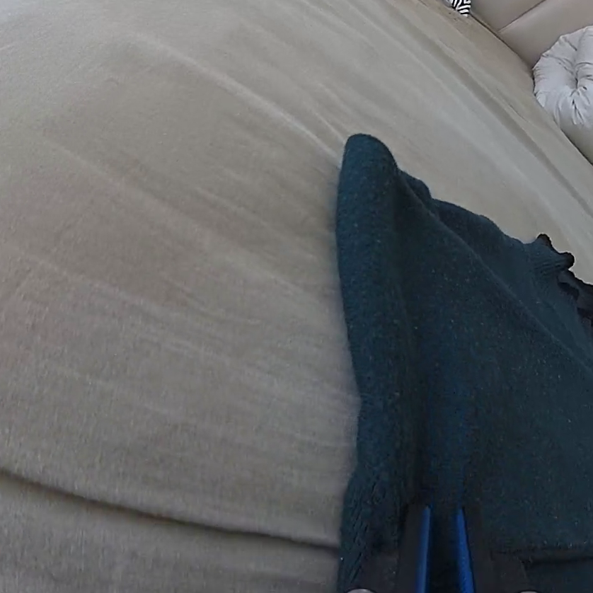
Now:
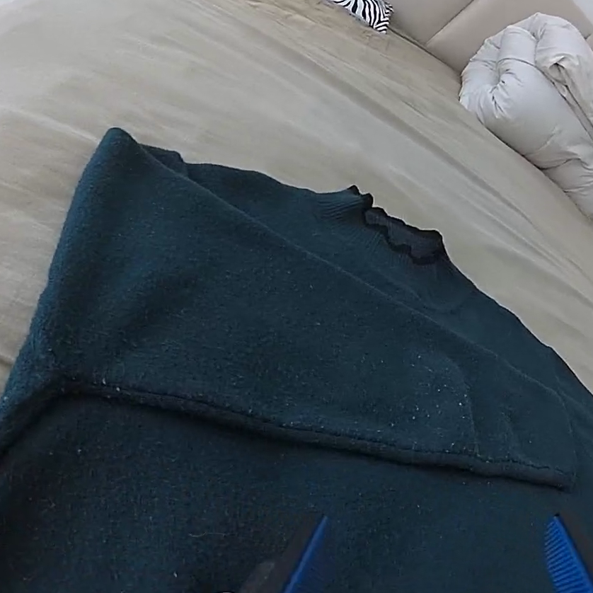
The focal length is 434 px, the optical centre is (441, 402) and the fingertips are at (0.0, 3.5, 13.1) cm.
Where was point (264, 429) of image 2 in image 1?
[570, 556]
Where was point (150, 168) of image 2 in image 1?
[416, 212]
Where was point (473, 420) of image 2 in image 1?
out of view
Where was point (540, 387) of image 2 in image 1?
out of view
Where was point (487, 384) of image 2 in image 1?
out of view
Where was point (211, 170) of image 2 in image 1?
[456, 214]
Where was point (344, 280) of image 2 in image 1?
[574, 367]
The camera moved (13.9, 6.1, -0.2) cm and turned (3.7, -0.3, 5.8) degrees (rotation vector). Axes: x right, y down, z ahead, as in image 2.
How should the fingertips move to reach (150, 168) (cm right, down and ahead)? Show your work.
In image 1: (416, 212)
Lens distortion: too large to triangulate
Depth by eye ≈ 16.8 cm
Right of the camera ≈ -15.7 cm
Down from the camera ≈ -12.7 cm
From the fingertips = (right, down, depth) - fingertips = (-15.7, -12.7, 16.8) - (0.0, 3.5, 13.1) = (-15.7, -16.2, 3.7) cm
Between the fingers? no
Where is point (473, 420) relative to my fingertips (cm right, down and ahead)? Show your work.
In image 1: out of view, so can't triangulate
Depth by eye ≈ 27.7 cm
Right of the camera = (x - centre x) * depth / focal length = (473 - 441) * 27.7 / 434 = 2.0 cm
Down from the camera = (y - centre y) * depth / focal length = (420 - 402) * 27.7 / 434 = 1.1 cm
From the fingertips = (right, down, depth) - fingertips = (2.0, 1.1, 27.7) - (0.0, 3.5, 13.1) = (2.0, -2.4, 14.6) cm
Between the fingers? no
